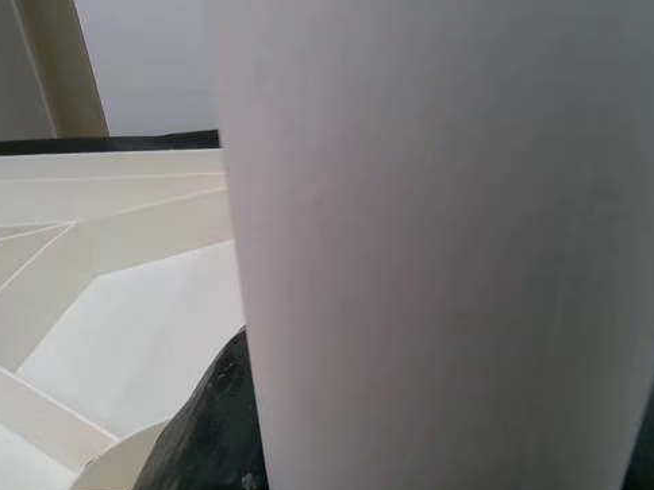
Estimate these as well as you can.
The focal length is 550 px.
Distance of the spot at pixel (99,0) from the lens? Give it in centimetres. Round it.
51 cm
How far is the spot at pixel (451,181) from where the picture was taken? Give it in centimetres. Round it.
4 cm
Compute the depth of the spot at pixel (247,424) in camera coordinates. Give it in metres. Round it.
0.06 m
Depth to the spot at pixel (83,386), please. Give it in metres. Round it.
0.21 m
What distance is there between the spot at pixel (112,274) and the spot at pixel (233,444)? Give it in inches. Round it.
9 in
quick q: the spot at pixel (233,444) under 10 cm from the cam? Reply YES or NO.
YES
